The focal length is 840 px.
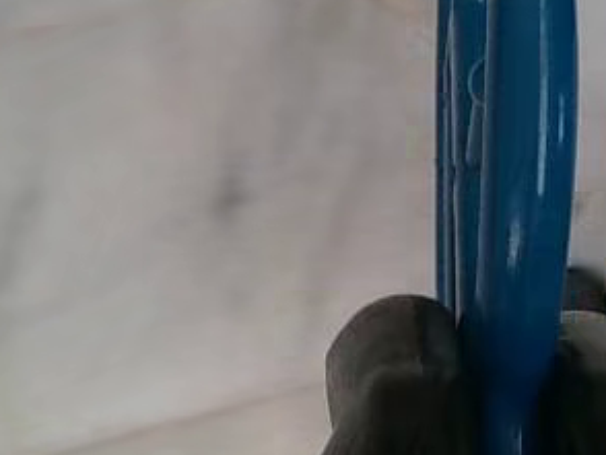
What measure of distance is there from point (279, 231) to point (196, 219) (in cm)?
6.4

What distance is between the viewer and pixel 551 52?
0.07m

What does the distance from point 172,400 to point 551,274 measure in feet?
1.98

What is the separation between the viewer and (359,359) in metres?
0.08

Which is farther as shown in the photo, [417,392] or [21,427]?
[21,427]

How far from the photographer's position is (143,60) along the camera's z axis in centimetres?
66.6

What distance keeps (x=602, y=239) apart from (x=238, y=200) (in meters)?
0.28

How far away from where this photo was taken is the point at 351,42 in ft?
2.14

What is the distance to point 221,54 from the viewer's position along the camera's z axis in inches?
26.00

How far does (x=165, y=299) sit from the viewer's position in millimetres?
656

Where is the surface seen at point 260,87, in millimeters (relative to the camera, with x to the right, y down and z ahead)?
(-31, -107, 657)

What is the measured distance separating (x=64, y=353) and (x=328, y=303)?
20.5cm

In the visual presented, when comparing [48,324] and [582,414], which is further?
[48,324]

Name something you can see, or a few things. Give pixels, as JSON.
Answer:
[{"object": "hanger", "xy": [516, 178]}]

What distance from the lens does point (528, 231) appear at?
0.235 ft

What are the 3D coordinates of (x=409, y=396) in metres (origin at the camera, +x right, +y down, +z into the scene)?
(0.009, 0.014, 0.068)

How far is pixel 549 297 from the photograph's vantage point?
7.3 centimetres
